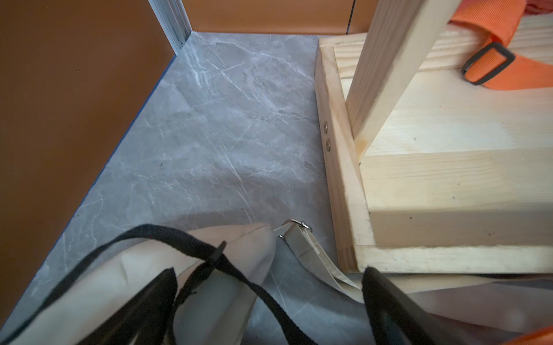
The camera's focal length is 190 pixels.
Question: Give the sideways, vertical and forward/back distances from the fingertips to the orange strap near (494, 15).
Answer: Right 9.1 inches; up 5.2 inches; forward 7.2 inches

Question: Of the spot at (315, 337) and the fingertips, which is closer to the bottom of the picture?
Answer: The spot at (315, 337)

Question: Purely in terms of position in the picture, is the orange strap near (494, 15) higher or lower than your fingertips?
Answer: Higher

